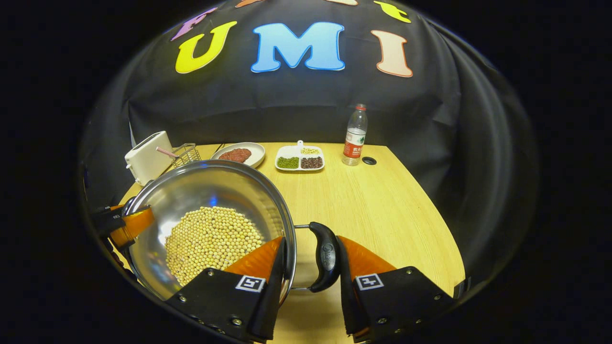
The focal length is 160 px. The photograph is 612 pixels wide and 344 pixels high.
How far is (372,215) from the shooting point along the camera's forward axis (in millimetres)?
324

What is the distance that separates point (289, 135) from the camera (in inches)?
24.01

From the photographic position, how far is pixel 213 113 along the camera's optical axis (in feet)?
1.731

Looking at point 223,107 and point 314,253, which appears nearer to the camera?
point 314,253

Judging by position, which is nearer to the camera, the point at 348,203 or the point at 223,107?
the point at 348,203

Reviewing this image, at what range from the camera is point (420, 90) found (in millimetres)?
425

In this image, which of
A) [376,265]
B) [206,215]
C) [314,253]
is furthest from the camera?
[314,253]

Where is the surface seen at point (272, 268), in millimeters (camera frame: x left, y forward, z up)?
(23, 85, -71)

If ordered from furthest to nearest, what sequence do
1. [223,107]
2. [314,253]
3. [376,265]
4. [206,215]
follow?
[223,107]
[314,253]
[206,215]
[376,265]

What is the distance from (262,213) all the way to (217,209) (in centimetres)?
9.2

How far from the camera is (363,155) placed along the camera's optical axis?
1.843ft

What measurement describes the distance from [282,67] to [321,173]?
18.26 inches

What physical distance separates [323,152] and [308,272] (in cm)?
45.8

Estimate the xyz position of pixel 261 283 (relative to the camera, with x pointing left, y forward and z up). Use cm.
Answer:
(2.5, 6.2, -6.6)

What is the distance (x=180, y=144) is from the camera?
2.001 ft

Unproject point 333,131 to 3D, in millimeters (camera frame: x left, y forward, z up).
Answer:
(-106, 596, 205)

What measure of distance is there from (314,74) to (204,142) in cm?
60.5

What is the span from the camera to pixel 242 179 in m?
0.205

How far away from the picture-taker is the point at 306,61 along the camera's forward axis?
16.09 inches

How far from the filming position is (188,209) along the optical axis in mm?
209

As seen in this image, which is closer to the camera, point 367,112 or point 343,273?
point 343,273

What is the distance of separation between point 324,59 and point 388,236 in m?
0.648

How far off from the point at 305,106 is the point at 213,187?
0.469 m
